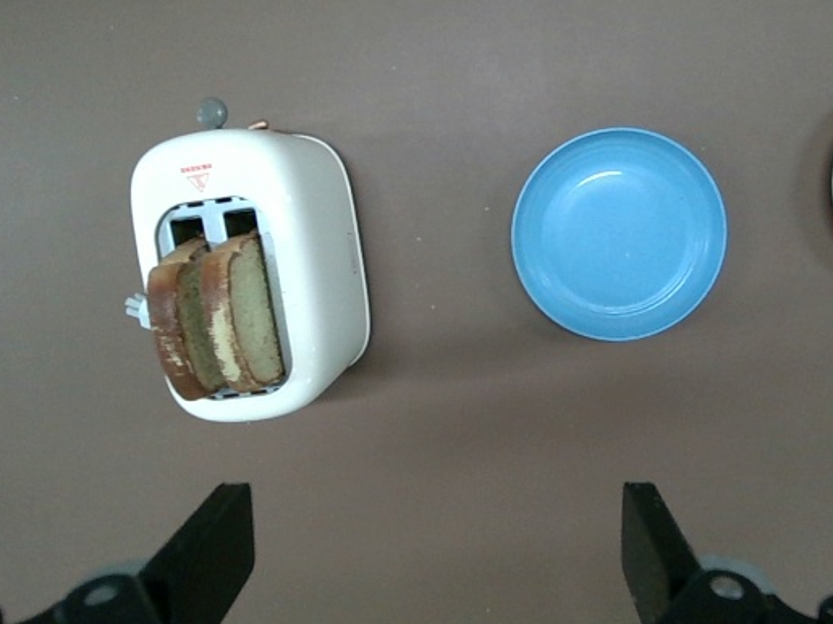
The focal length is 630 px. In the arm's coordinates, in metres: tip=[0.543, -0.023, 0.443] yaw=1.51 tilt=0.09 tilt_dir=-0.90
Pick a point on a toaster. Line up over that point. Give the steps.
Toaster: at (266, 270)
Spot straight below the gripper: (501, 252)
Offset right in the picture ~ -0.171 m
Offset up in the picture ~ 0.011 m (as if seen from straight overhead; perspective puts the point's pixel below the landing spot)
Picture right, in the arm's axes = (cos(yaw), sin(yaw)) = (cos(1.51), sin(1.51)) = (0.061, 0.998)
Picture up, in the arm's axes = (-sin(yaw), cos(yaw)) = (-0.998, 0.061)
Move = offset right * picture right + offset up * picture up = -0.171 * (0.061, 0.998) + 0.011 * (-0.998, 0.061) = (-0.021, -0.170) m
Target = tip + move = (0.543, -0.023) + (-0.021, -0.170) = (0.522, -0.193) m
Distance to move = sqrt((-0.021)**2 + (-0.170)**2) = 0.171 m
Lined up before the move (within 0.02 m)? 0.171 >= 0.02, so no
